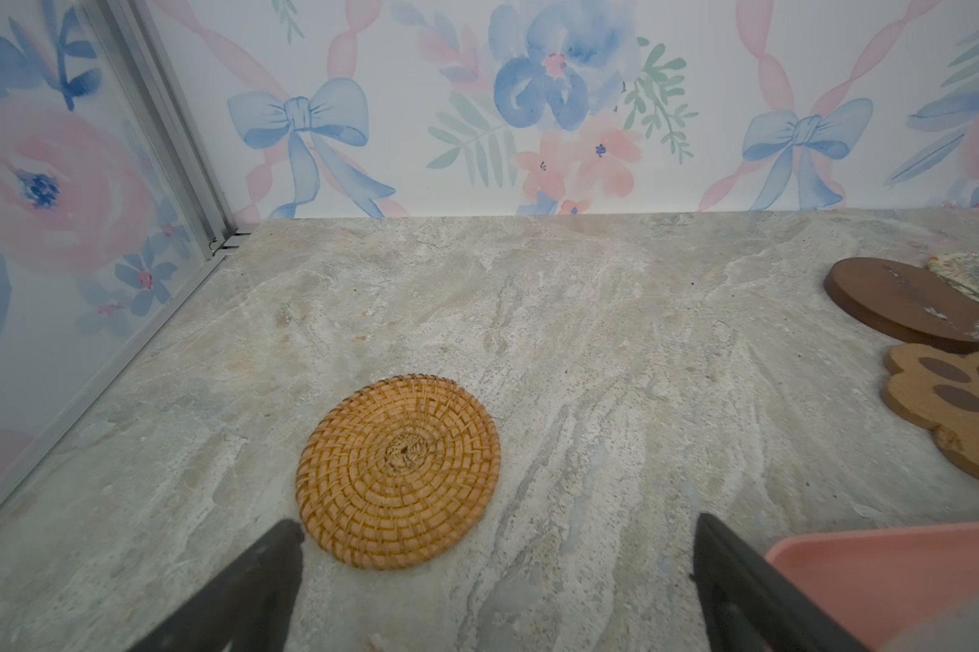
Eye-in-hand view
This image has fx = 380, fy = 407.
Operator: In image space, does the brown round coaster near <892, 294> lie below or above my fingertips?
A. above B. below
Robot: A
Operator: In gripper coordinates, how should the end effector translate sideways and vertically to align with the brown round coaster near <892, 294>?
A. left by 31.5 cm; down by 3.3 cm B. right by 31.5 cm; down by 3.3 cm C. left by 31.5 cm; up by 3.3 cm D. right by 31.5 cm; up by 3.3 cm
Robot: B
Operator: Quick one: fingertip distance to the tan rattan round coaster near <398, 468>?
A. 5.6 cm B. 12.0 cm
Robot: B
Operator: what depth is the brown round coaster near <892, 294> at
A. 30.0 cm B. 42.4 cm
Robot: A
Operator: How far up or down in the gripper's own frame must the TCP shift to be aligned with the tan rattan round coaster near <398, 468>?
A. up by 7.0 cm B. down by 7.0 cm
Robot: B
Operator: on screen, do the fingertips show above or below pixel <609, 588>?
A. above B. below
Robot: A
